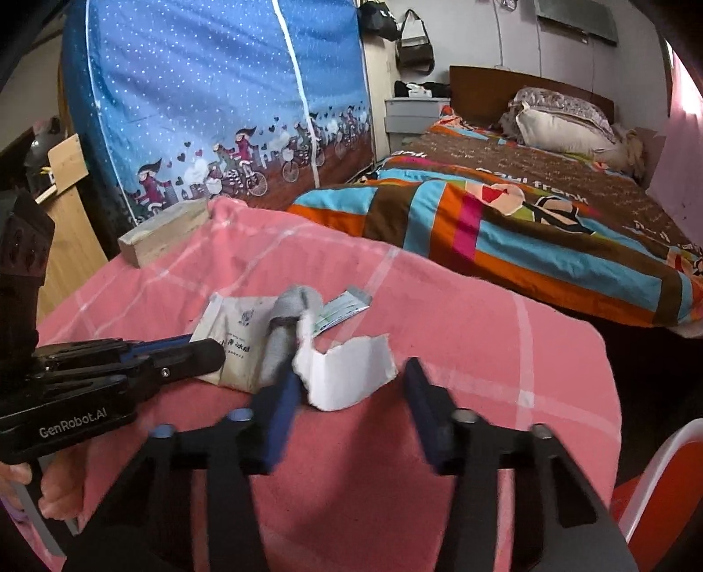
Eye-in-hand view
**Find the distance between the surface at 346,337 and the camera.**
about 14.7 cm

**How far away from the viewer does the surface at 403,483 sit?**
about 8.6 cm

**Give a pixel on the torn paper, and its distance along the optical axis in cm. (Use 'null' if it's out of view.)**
347,374, 12.0 cm

